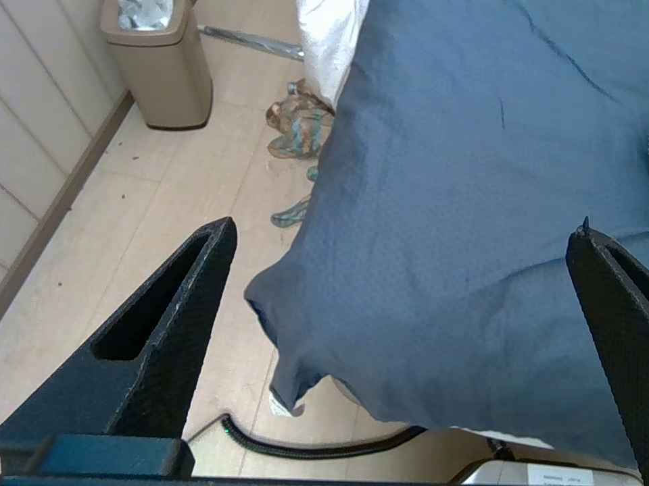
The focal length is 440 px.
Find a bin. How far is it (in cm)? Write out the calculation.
Location: (160, 58)
Edge pixels: (121, 71), (203, 50)
Apparent span = sqrt((203 - 121)^2 + (71 - 50)^2) = 85 px
Physical span: about 19.9 cm
Depth = focal length * physical span / apparent span = 440 * 19.9 / 85 = 103.0 cm
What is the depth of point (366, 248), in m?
0.385
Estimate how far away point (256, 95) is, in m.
1.300
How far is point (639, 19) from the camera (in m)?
0.610
